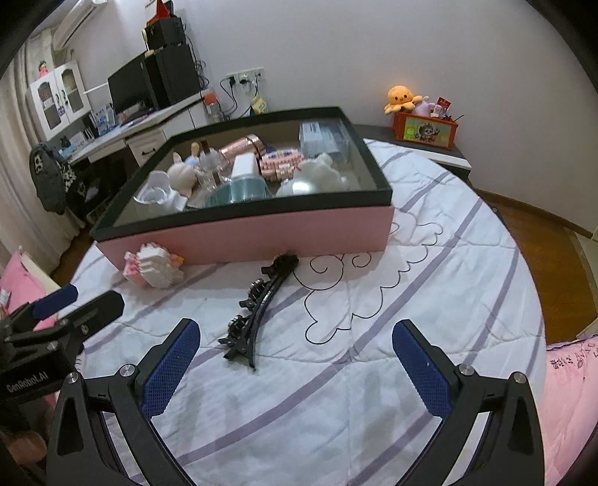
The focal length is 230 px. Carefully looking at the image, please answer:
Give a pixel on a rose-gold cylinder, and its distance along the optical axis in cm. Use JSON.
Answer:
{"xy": [243, 144], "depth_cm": 24.8}

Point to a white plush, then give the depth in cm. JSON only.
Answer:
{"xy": [321, 172], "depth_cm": 18.0}

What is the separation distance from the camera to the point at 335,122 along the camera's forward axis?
0.29 metres

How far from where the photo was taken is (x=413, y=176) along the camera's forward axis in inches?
9.53

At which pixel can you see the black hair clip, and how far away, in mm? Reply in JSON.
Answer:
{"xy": [260, 307], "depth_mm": 156}

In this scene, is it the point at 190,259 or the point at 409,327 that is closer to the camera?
the point at 409,327

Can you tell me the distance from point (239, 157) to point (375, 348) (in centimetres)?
22.3

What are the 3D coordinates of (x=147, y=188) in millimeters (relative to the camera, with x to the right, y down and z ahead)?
(-165, -76, 212)

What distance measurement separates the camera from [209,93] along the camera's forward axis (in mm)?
1082

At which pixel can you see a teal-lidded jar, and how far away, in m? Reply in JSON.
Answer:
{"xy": [239, 190], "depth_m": 0.170}

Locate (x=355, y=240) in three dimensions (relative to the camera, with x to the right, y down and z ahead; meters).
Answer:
(0.046, -0.013, 0.173)

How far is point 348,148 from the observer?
25.9 centimetres

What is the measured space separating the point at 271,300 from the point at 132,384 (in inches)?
4.66

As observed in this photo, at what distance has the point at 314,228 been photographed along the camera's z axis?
0.541 ft

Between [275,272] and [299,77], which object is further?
[299,77]

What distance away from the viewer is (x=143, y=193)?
0.21m

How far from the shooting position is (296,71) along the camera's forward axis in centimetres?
98.6

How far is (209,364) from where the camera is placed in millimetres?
139

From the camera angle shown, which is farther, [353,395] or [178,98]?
[178,98]

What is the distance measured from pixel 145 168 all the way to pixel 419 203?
34.6 centimetres

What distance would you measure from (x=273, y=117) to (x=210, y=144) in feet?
0.37
